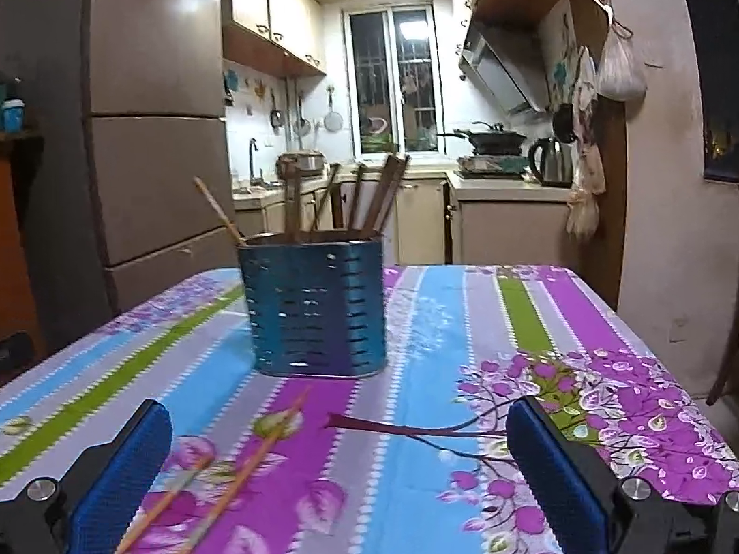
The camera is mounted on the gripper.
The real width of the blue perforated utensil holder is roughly 14 cm.
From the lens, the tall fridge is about 73 cm away.
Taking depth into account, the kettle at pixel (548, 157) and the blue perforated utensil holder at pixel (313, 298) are 152 cm apart.
